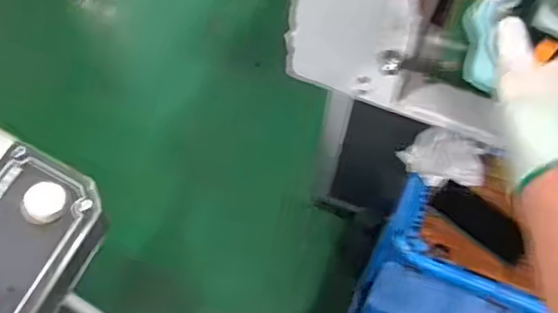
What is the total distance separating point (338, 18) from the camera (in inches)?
24.00

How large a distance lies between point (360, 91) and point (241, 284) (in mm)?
829

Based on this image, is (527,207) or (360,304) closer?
(527,207)

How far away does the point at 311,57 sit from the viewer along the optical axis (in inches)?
26.39

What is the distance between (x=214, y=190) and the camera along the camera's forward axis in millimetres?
1436

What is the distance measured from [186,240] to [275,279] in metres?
0.25

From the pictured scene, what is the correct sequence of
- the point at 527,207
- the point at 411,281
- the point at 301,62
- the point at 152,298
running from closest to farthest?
the point at 527,207 → the point at 301,62 → the point at 411,281 → the point at 152,298

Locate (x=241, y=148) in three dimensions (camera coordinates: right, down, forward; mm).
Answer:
(-101, -21, 1442)

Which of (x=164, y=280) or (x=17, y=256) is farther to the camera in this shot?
(x=164, y=280)

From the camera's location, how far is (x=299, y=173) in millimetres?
1423

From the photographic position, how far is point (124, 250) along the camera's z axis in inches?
53.64

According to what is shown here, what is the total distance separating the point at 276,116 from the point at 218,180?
0.752 ft

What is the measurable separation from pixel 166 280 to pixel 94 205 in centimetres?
92.3

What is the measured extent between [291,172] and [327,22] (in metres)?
0.83

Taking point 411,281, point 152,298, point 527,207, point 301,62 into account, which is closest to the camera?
point 527,207

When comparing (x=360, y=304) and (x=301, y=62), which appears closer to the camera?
(x=301, y=62)

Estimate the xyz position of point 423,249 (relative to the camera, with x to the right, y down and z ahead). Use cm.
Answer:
(22.4, 14.4, 83.9)

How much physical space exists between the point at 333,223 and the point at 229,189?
0.29m

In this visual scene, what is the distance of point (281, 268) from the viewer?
1.39 m

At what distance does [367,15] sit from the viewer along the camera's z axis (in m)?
0.59

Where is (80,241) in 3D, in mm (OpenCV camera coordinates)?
(-178, 76, 485)

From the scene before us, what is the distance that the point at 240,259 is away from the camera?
4.623 ft

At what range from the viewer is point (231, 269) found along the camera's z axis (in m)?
1.40
